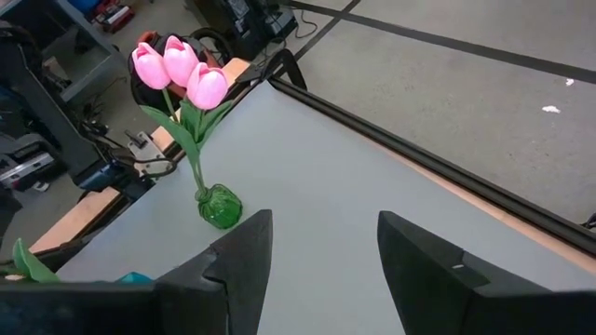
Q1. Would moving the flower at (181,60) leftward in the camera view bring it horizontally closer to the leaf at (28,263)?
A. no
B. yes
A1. B

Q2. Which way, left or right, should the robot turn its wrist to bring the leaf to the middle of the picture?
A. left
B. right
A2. A

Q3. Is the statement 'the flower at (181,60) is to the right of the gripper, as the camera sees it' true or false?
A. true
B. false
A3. B

